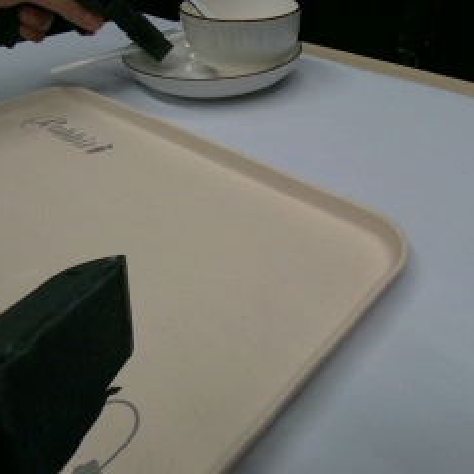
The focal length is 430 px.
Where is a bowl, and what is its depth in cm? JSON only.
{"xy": [245, 40], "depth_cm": 38.4}
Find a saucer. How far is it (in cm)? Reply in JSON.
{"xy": [230, 83], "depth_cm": 38.4}
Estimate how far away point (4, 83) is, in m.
0.449
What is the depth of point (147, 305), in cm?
21.7
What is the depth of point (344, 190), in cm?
29.4
